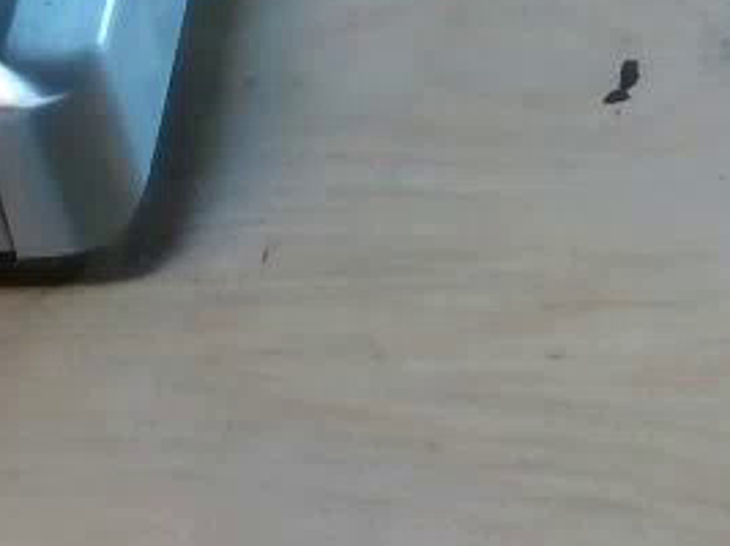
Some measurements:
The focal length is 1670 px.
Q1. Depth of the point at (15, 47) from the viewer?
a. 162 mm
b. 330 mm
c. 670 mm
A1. b

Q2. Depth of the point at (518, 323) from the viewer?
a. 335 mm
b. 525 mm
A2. a

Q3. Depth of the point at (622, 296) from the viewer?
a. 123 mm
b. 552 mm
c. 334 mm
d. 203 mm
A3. c

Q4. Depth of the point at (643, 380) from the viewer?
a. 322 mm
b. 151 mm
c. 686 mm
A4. a

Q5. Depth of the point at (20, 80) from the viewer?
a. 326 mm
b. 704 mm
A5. a

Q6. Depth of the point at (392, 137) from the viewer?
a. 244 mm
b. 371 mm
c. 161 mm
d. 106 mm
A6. b

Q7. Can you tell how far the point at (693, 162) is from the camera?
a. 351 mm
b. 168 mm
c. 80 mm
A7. a

